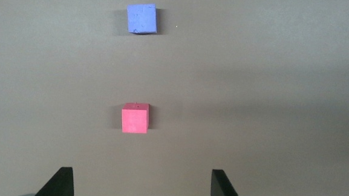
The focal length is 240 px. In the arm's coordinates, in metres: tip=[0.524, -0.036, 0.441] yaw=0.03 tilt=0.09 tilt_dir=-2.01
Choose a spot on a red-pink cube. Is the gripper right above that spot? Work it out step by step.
Red-pink cube: at (135, 118)
Spot straight below the gripper: (160, 89)
Error right in the picture: about -0.058 m
Error up in the picture: about -0.061 m
Picture right, in the arm's axes = (cos(yaw), sin(yaw)) = (cos(0.03), sin(0.03)) = (1.000, 0.030)
Picture up, in the arm's axes = (-sin(yaw), cos(yaw)) = (-0.030, 1.000)
Move = error right * picture right + error up * picture up = -0.058 * (1.000, 0.030) + (-0.061) * (-0.030, 1.000) = (-0.056, -0.063) m
Goal = tip + move = (0.524, -0.036) + (-0.056, -0.063) = (0.468, -0.099) m
Length of the move = sqrt((-0.056)^2 + (-0.063)^2) = 0.084 m
Lined up (within 0.02 m)? 0.084 >= 0.02, so no
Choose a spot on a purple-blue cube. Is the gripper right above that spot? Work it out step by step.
Purple-blue cube: at (143, 19)
Spot straight below the gripper: (160, 89)
Error right in the picture: about -0.032 m
Error up in the picture: about 0.167 m
Picture right, in the arm's axes = (cos(yaw), sin(yaw)) = (cos(0.03), sin(0.03)) = (1.000, 0.030)
Picture up, in the arm's axes = (-sin(yaw), cos(yaw)) = (-0.030, 1.000)
Move = error right * picture right + error up * picture up = -0.032 * (1.000, 0.030) + 0.167 * (-0.030, 1.000) = (-0.037, 0.166) m
Goal = tip + move = (0.524, -0.036) + (-0.037, 0.166) = (0.487, 0.130) m
Length of the move = sqrt((-0.037)^2 + 0.166^2) = 0.170 m
Lined up (within 0.02 m)? 0.170 >= 0.02, so no
